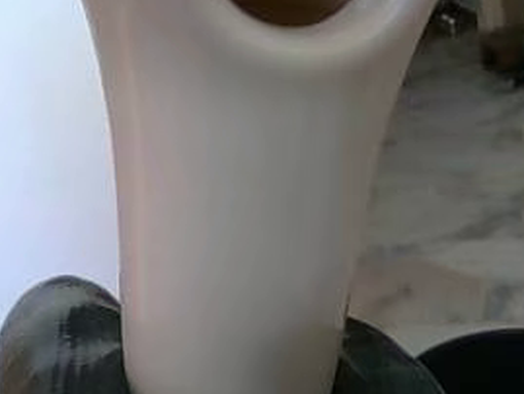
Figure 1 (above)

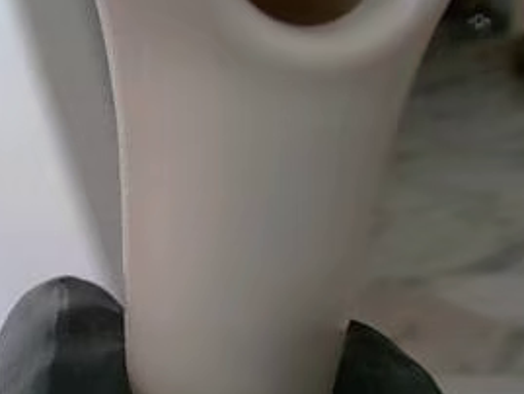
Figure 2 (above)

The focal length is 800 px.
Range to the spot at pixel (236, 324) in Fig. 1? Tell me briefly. Looks like 65mm.
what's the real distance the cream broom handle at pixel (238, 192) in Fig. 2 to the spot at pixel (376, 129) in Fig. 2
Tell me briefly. roughly 12mm
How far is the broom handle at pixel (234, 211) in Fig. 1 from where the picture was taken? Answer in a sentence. I'd estimate 62mm.
